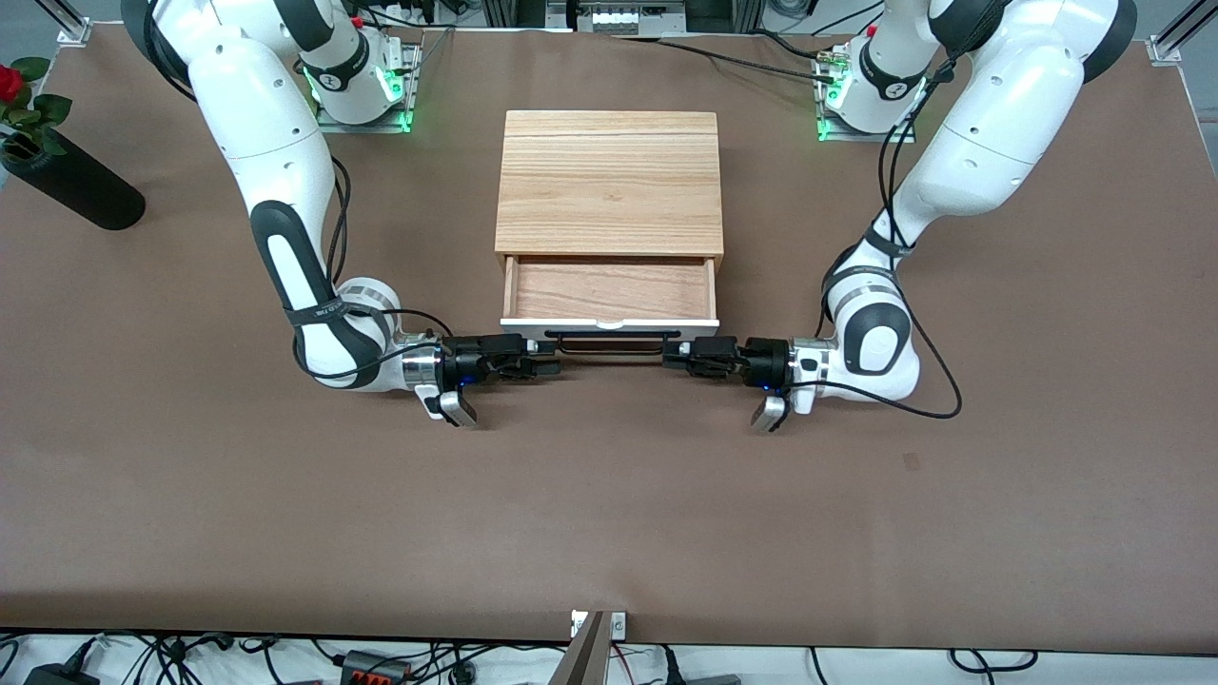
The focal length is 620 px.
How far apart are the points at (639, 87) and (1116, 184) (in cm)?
96.4
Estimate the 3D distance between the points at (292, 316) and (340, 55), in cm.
61.8
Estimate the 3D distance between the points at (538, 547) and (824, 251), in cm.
74.6
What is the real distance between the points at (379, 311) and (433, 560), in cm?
42.0
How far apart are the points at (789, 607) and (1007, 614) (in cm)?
34.1
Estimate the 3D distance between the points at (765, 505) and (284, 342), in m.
0.890
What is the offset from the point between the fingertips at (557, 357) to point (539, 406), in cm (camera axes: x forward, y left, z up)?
12.8, 4.2, -8.9
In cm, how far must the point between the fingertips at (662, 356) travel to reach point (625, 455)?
21.8
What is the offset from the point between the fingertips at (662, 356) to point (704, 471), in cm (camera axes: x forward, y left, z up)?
11.6, -8.1, -19.6
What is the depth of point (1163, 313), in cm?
113.7
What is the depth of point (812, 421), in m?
1.072
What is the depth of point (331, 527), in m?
1.014
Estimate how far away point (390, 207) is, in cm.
120.9
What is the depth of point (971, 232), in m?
1.180
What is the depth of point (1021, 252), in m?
1.181
